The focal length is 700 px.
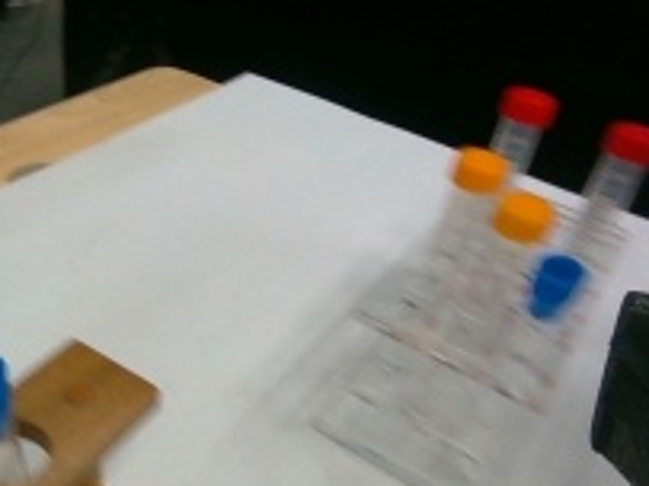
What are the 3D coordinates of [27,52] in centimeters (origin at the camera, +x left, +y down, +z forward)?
(95.2, -61.5, 214.1)

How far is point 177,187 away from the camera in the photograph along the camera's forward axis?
0.469m

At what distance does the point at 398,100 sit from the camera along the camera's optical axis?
1106 millimetres

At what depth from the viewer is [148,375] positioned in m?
0.320

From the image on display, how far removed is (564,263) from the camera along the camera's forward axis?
24.9 centimetres

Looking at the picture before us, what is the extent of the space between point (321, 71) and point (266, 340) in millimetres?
905

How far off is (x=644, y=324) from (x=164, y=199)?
0.393 metres

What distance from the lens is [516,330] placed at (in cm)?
29.6

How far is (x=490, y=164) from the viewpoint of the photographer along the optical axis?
0.978 feet

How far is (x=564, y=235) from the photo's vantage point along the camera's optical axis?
14.53 inches

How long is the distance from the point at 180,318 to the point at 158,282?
0.102ft

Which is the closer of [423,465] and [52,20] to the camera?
[423,465]

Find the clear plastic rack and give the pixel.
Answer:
(433, 414)

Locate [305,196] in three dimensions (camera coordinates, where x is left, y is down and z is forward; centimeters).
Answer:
(1.5, -3.2, 49.2)

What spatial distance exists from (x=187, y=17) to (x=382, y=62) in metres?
0.517

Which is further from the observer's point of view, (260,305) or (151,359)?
(260,305)

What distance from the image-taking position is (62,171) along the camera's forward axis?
0.455 meters
